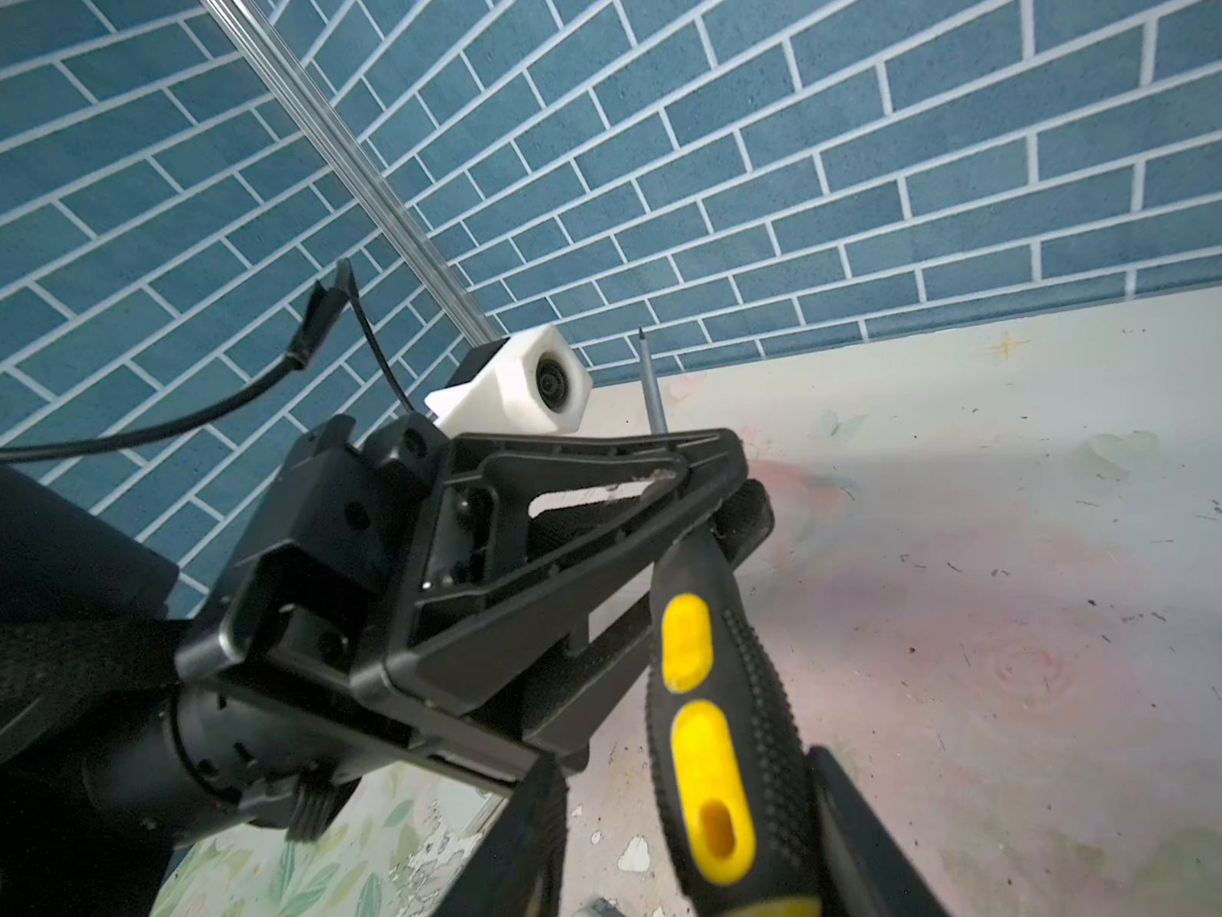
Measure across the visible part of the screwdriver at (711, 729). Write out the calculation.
True span ≈ 2.3 cm
Endpoints: (648, 742), (791, 714)
Apparent span = √((791 - 648)² + (742 - 714)²) = 146 px
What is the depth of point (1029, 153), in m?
0.394
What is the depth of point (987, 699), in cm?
27.6
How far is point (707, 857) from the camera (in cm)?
6.9
